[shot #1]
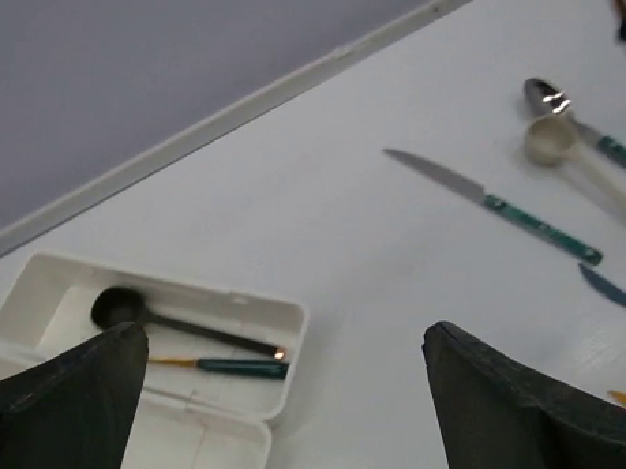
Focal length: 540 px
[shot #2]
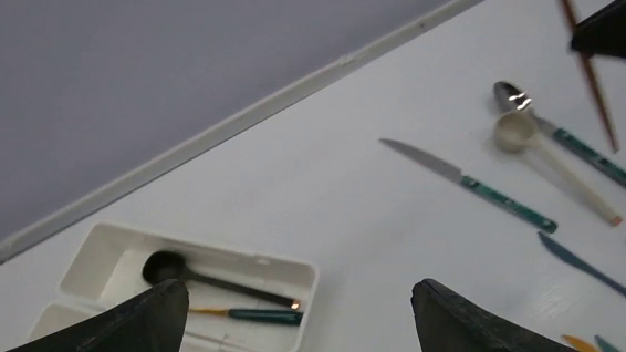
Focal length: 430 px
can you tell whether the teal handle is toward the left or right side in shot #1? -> Right.
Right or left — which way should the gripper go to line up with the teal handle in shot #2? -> Right.
